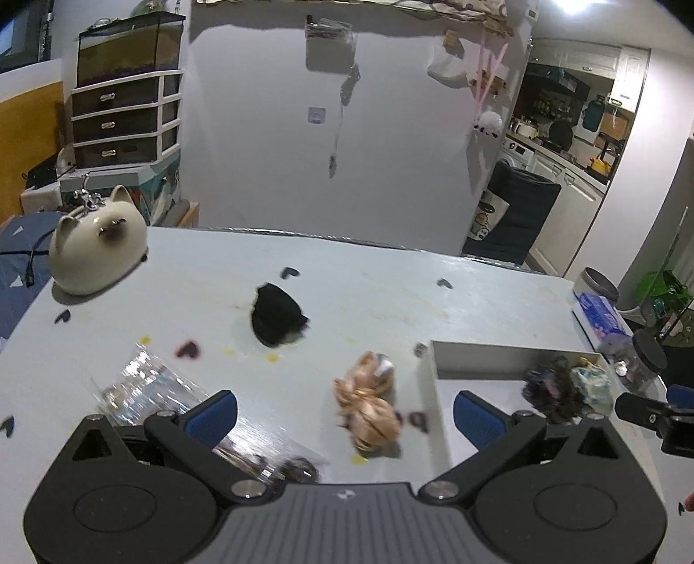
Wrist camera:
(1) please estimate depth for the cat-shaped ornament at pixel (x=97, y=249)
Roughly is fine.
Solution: It's roughly 36cm from the lens.
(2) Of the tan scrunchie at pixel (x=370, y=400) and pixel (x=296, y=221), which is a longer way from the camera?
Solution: Farther: pixel (x=296, y=221)
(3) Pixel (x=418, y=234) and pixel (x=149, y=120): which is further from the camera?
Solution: Looks like pixel (x=418, y=234).
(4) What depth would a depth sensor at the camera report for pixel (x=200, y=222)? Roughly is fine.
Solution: Roughly 119cm.
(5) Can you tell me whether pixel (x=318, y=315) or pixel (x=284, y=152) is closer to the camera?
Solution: Pretty sure it's pixel (x=318, y=315).
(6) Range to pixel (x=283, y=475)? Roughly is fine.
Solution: Depth: 23cm.
